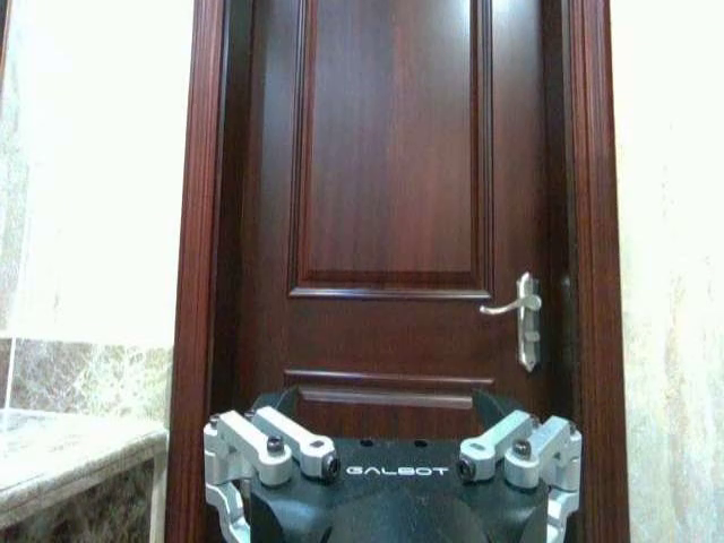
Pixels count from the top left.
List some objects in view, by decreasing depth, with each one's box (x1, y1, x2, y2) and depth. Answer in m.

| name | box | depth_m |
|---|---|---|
| brown wooden door | [238, 0, 566, 437] | 0.820 |
| silver door handle | [480, 273, 542, 372] | 0.724 |

